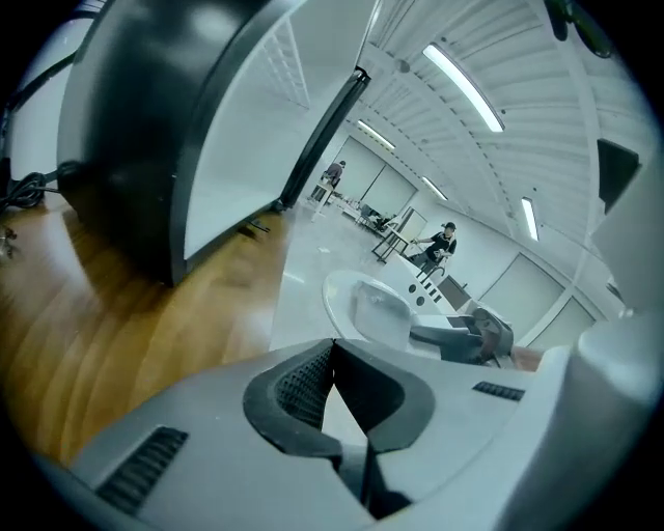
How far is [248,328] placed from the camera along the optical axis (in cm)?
20.6

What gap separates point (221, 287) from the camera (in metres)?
0.22

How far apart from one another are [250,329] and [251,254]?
0.17 meters

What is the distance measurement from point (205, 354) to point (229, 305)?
8.3 centimetres

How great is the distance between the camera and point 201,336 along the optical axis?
0.507 feet

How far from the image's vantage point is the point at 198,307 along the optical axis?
177 millimetres

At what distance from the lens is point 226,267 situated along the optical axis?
10.15 inches

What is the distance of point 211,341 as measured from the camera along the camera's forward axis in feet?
0.51

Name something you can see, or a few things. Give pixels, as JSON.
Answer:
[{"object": "plate", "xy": [358, 302]}]

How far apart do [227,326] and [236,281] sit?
8.7 centimetres

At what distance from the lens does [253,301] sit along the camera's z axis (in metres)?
0.24

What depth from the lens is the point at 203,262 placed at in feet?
0.76

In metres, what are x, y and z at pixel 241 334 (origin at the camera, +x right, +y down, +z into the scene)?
(-0.125, 0.095, 0.192)

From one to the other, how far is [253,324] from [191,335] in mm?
89

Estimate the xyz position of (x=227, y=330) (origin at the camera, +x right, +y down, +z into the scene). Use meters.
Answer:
(-0.140, 0.086, 0.183)
